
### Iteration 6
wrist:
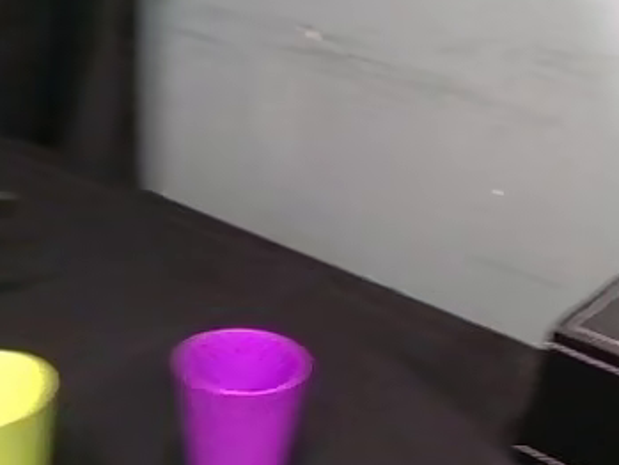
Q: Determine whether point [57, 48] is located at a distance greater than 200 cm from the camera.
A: no
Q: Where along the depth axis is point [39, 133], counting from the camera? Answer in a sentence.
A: The camera is 105.4 cm from point [39, 133].
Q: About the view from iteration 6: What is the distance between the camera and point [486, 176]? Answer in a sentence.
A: That's 84.6 cm.

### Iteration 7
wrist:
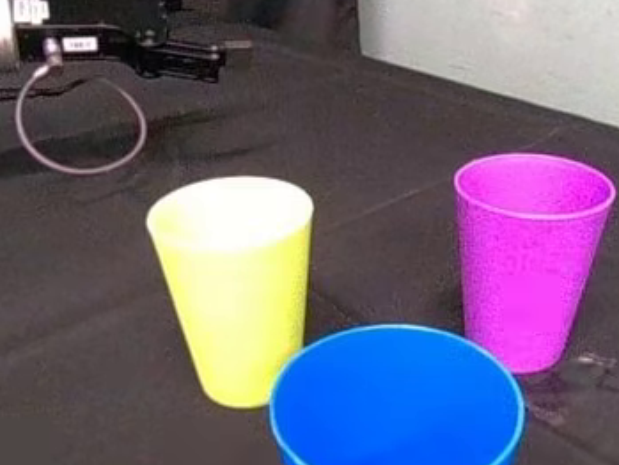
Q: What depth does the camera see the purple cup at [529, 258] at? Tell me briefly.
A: Roughly 26.7 cm from the viewpoint.
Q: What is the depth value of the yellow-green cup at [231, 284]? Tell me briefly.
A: About 25.2 cm.
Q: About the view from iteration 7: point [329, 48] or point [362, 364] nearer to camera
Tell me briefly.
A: Looks like point [362, 364].
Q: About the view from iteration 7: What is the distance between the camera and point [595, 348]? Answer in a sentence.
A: It's about 31.3 cm away.

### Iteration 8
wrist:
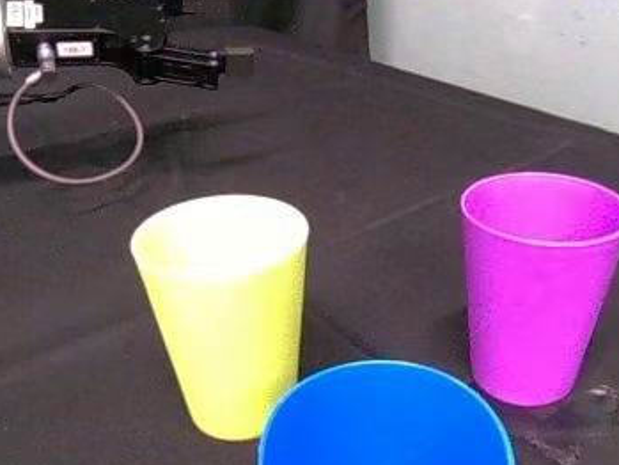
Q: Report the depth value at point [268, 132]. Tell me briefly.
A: Depth: 59.1 cm.
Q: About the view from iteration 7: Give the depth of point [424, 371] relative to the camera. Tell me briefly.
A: About 20.3 cm.
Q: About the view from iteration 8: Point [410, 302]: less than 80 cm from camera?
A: yes
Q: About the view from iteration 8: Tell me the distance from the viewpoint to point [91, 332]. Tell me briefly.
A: Maybe 34.6 cm.
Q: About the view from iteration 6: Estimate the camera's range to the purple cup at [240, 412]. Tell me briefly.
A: Looks like 32.6 cm.
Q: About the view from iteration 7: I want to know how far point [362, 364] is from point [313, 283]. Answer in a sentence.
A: The distance is about 17.6 cm.
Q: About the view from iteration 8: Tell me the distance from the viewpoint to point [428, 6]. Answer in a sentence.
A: It's 106.6 cm away.
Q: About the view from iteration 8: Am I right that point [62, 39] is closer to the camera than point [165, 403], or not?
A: no
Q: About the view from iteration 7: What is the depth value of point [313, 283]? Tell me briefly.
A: Approximately 37.9 cm.
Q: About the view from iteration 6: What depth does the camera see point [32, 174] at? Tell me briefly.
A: Maybe 85.6 cm.
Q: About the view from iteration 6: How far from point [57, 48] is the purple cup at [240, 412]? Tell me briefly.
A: About 85.3 cm, straight-line.
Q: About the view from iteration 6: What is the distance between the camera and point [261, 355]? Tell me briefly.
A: Roughly 38.2 cm from the viewpoint.
